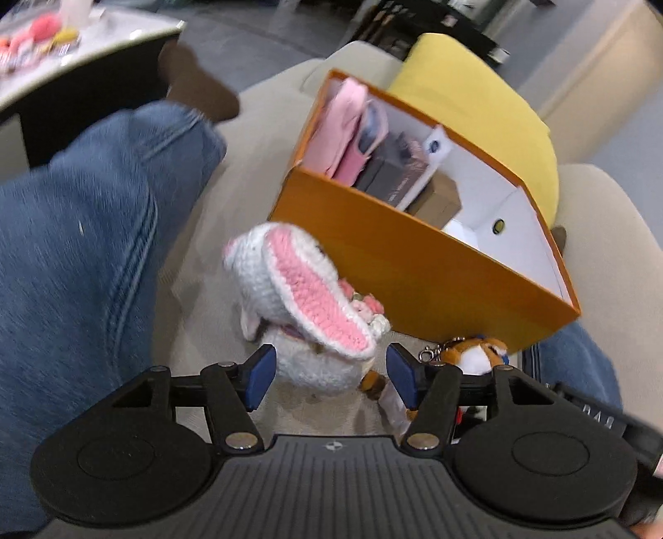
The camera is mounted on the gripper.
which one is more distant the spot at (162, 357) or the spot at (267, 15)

spot at (267, 15)

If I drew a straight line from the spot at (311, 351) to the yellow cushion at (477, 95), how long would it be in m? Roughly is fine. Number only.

0.55

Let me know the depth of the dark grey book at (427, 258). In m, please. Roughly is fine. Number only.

not visible

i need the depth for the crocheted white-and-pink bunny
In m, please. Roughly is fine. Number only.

0.14

